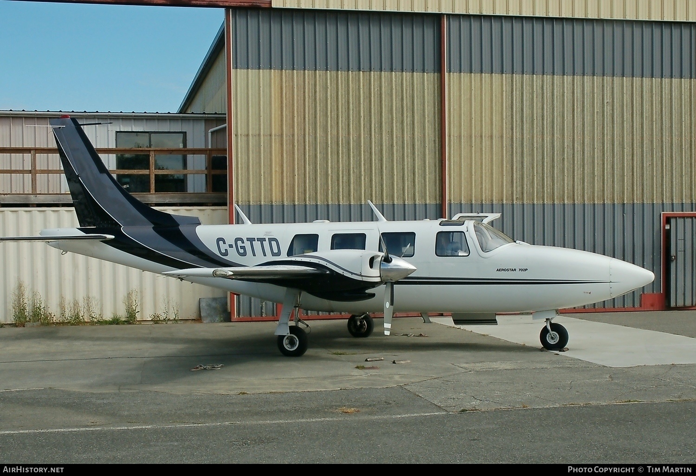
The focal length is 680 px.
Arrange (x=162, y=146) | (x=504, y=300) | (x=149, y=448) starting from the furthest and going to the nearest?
(x=162, y=146) > (x=504, y=300) > (x=149, y=448)

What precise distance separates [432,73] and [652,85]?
248 inches

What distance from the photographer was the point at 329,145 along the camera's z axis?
17922mm

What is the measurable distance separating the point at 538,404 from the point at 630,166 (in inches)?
503

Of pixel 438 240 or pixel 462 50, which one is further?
pixel 462 50

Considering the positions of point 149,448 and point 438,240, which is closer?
point 149,448

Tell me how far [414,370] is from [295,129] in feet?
30.1

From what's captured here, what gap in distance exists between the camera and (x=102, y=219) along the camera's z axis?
1406cm

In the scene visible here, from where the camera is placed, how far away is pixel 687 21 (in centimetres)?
1905

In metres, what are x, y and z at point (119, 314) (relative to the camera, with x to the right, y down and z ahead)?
(-5.93, 1.99, 17.50)

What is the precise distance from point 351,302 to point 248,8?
8.94m

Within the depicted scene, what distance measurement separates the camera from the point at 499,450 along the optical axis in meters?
6.16

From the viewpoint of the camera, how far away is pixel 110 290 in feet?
57.4

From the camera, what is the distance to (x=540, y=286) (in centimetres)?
1192

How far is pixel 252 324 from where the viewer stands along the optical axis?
55.6 ft

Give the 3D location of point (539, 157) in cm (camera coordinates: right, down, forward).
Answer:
(528, -222, 1861)

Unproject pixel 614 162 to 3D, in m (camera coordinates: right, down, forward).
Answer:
(7.42, -2.11, 18.80)

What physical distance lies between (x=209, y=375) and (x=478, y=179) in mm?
10423

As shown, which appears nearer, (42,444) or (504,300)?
(42,444)

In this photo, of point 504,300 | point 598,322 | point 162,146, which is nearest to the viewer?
point 504,300

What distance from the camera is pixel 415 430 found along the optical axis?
696 centimetres

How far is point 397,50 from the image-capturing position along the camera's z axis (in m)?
18.2

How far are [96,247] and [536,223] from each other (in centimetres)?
1131
